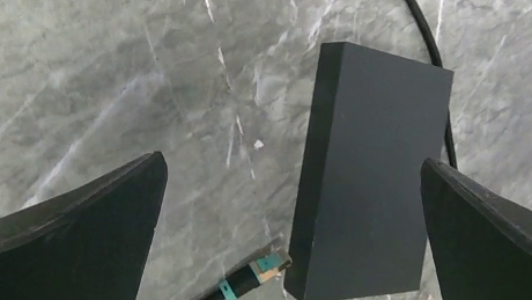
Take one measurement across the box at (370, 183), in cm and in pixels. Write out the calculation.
Physical span ≈ 15.7 cm
Edges: (352, 298), (391, 54)
Span in the image = √((391 − 352)² + (298 − 54)²) = 247 px
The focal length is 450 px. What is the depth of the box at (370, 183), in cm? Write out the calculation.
Distance from the camera = focal length × physical span ÷ span in the image = 450 × 15.7 ÷ 247 = 28.6 cm
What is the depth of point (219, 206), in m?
0.26
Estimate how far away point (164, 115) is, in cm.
24.0
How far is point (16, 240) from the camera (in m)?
0.08
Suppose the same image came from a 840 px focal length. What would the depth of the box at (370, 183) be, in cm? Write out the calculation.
Distance from the camera = focal length × physical span ÷ span in the image = 840 × 15.7 ÷ 247 = 53.4 cm
